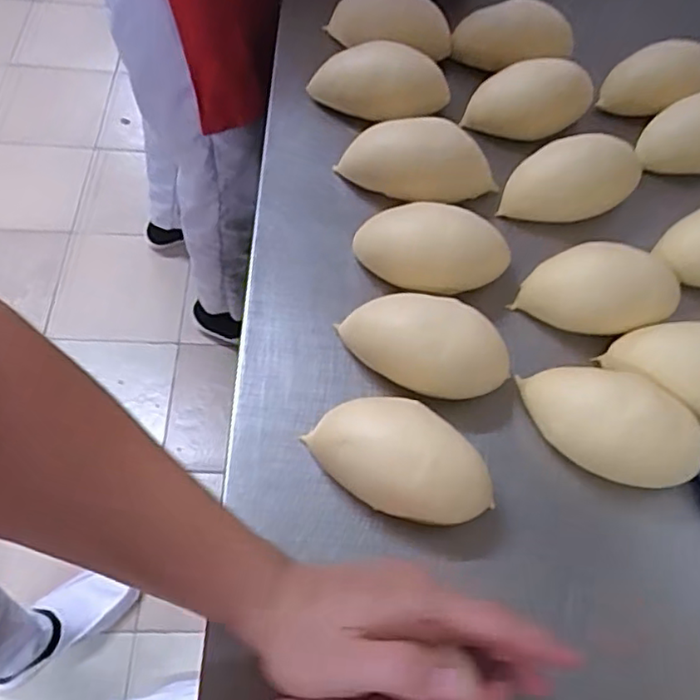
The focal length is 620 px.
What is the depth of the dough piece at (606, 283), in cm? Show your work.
Endpoints: (519, 289), (681, 288)
True size ~ 13.1 cm
Size in pixels = sqrt((681 - 519)**2 + (289 - 288)**2) = 162 px
Depth = focal length * true size / size in pixels = 620 * 13.1 / 162 = 50.1 cm
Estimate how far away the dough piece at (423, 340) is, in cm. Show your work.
Endpoints: (357, 308), (505, 381)
True size ~ 12.4 cm
Size in pixels = sqrt((505 - 357)**2 + (381 - 308)**2) = 165 px
Depth = focal length * true size / size in pixels = 620 * 12.4 / 165 = 46.6 cm
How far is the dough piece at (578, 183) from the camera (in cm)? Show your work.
Endpoints: (498, 205), (642, 169)
True size ~ 13.3 cm
Size in pixels = sqrt((642 - 498)**2 + (205 - 169)**2) = 148 px
Depth = focal length * true size / size in pixels = 620 * 13.3 / 148 = 55.7 cm
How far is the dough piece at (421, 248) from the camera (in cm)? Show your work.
Endpoints: (352, 239), (511, 259)
True size ~ 13.2 cm
Size in pixels = sqrt((511 - 352)**2 + (259 - 239)**2) = 160 px
Depth = focal length * true size / size in pixels = 620 * 13.2 / 160 = 51.1 cm
